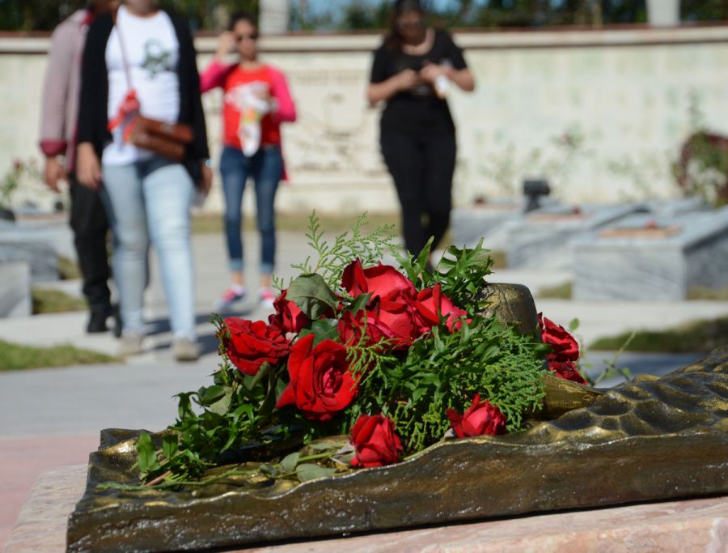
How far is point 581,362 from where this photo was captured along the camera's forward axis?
5773mm

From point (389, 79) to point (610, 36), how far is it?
12149mm

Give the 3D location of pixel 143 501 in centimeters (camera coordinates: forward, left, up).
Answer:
(219, 41, -42)

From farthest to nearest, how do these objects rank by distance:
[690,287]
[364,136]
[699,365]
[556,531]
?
1. [364,136]
2. [690,287]
3. [699,365]
4. [556,531]

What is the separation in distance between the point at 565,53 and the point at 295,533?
17047mm

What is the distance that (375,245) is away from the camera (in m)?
2.64

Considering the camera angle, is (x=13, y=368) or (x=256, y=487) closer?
(x=256, y=487)

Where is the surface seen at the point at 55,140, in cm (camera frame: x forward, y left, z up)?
(676, 177, 78)

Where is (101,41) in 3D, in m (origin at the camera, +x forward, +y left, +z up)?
(5.95, 1.33, 1.18)

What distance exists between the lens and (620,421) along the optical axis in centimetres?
240

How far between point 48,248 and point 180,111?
451cm

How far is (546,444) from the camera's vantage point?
2320mm

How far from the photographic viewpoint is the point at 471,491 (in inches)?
90.7

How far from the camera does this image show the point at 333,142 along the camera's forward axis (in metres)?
18.3

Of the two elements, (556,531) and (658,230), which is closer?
(556,531)

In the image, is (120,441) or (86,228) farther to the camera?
(86,228)

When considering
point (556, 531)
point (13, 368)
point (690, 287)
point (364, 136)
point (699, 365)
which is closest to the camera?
point (556, 531)

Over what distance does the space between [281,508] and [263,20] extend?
19738 mm

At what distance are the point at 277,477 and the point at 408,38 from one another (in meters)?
5.22

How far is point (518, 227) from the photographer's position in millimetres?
10828

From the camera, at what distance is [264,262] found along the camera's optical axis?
823 cm

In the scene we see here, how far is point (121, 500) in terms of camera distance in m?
2.18

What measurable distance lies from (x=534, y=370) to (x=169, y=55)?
3961 millimetres
